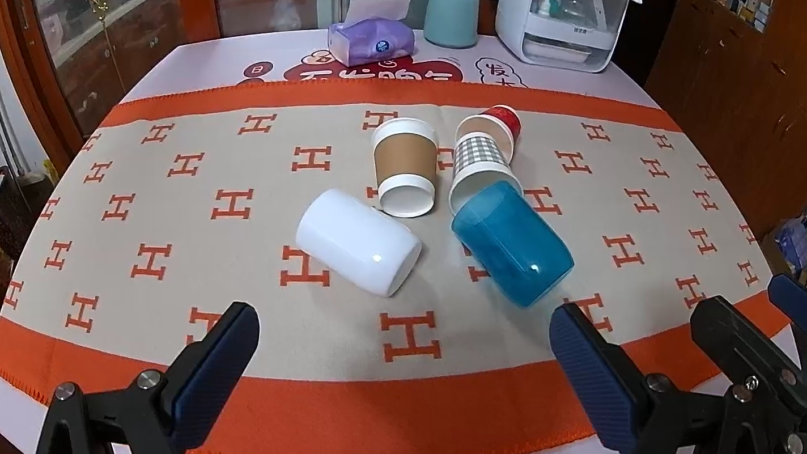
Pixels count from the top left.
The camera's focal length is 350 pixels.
Operator: To put the blue translucent cup @ (504, 234) where the purple tissue pack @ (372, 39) is, should it go right or left in the photo?
Robot: Left
Operator: Seen from the wrist camera, is moving the white cup @ (359, 242) toward the blue translucent cup @ (504, 234) a move to the right or to the left?
Robot: Right
Operator: Does the purple tissue pack lie farther from the camera than the brown paper cup @ (403, 141), or closer to it?
Robot: Farther
Operator: Tell me whether the blue translucent cup @ (504, 234) has to head closer to the camera or farther from the camera to reach the purple tissue pack.
Robot: Farther
Operator: Is the brown paper cup @ (403, 141) under 30 millimeters across? (yes/no)
Robot: No
Operator: is the purple tissue pack farther from the camera than the white cup @ (359, 242) or closer? one word please
Robot: Farther
